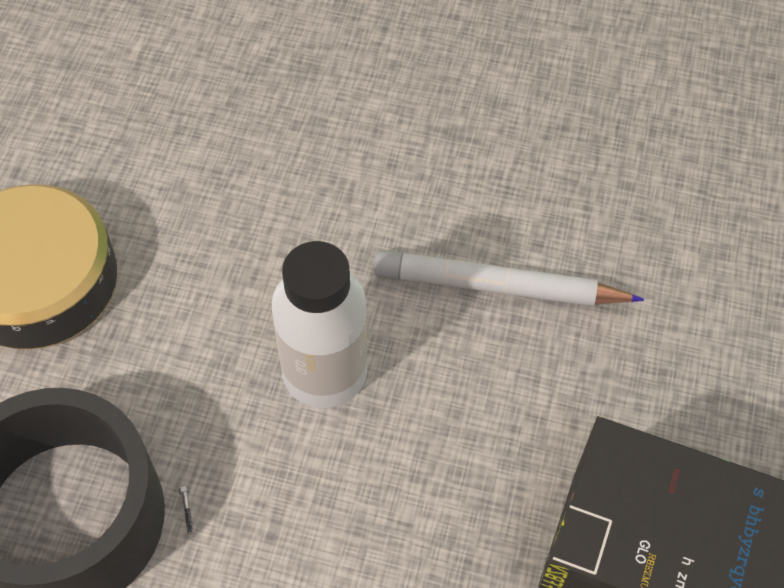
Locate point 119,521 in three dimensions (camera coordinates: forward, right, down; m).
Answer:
(0.524, -0.120, 0.100)

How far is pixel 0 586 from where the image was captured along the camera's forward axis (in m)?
0.522

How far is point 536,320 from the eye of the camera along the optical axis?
63.1cm

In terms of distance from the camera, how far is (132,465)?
537mm

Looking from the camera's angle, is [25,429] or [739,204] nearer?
[25,429]

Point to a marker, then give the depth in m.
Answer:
(498,279), 0.628 m

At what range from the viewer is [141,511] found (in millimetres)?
528

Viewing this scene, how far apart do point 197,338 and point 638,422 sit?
0.232m

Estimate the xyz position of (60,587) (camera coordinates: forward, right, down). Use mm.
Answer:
(519, -144, 128)

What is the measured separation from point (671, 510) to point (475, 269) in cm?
18.0

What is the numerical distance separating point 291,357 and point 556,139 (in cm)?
22.5

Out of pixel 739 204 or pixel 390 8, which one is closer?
pixel 739 204

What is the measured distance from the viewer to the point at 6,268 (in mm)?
603

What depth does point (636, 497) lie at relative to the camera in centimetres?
50.5

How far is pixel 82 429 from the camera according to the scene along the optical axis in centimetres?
57.5

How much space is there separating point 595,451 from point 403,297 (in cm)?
16.1

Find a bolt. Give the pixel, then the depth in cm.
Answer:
(188, 521), 57.0 cm

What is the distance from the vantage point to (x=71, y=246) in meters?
0.610

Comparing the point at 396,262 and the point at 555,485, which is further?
the point at 396,262
